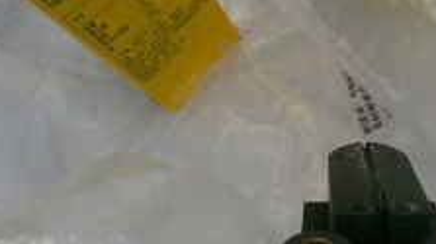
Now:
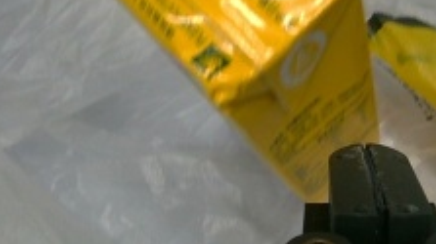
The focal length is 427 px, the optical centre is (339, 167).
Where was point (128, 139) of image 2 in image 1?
out of view
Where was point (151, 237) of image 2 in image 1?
[4, 155]
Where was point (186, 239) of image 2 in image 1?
[39, 154]
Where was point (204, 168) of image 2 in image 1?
[65, 83]
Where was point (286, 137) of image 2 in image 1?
out of view
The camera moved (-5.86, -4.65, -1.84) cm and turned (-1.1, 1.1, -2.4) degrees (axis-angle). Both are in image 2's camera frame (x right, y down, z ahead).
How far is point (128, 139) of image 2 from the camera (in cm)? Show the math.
Same point in image 1: out of view, so can't triangulate
Estimated depth ≈ 21.2 cm
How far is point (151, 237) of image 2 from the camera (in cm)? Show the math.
Same point in image 1: (4, 155)
Lens distortion: small
With the camera's turn undone = (4, 155) rotated by (1.1, -1.1, 2.4) degrees = (-9, 132)
Parallax in x = -9 − 151 = -160 px
Pixels from centre = -9 − 339 = -348 px
Depth = (focal length × move right − pixels from centre × move ahead) ÷ parallax = (427 × (-5.86) − (-348) × (-1.84)) ÷ (-160) = (-2502.22 − 640.32) ÷ (-160) = -3142.54 ÷ (-160) = 19.6 cm
